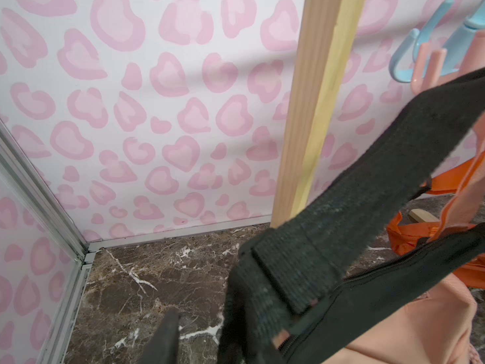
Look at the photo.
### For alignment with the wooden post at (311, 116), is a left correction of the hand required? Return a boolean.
False

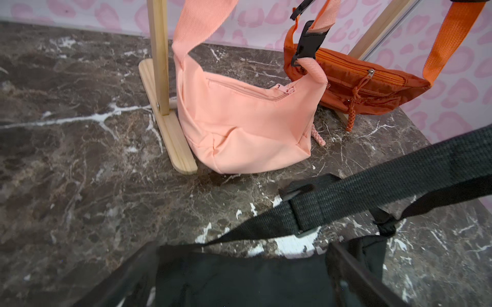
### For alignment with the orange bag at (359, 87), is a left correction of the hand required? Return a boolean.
False

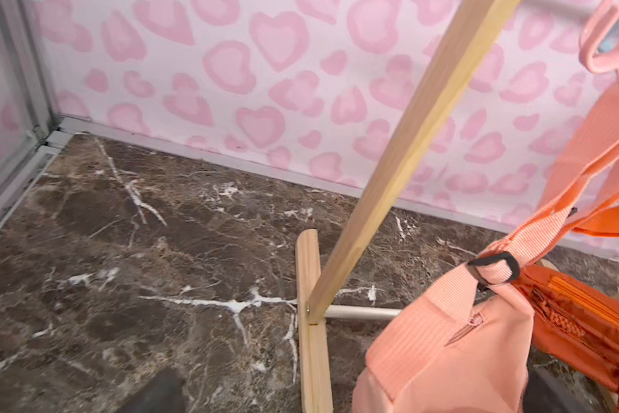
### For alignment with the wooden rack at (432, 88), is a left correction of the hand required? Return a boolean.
False

